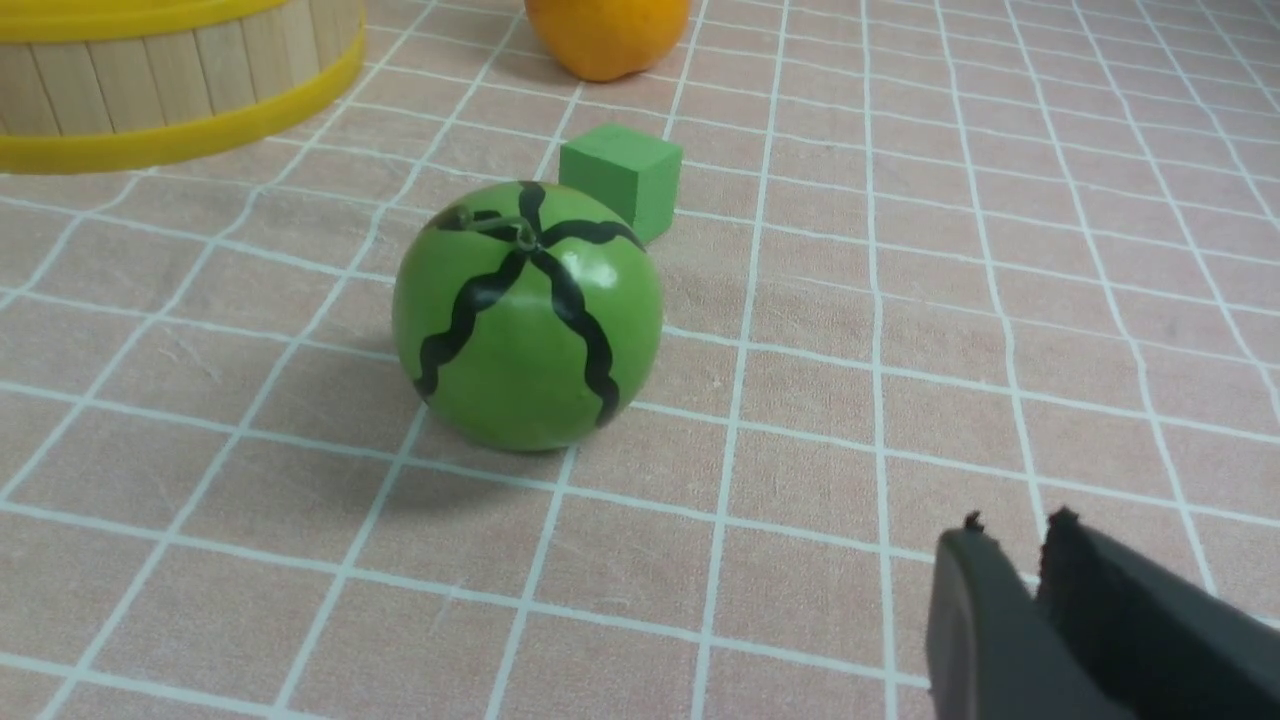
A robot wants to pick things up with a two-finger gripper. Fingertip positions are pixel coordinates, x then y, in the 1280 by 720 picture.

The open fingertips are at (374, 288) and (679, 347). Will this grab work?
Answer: Yes

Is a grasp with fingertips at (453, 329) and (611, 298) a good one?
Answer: No

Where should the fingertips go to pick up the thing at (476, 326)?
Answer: [[379, 344], [671, 286]]

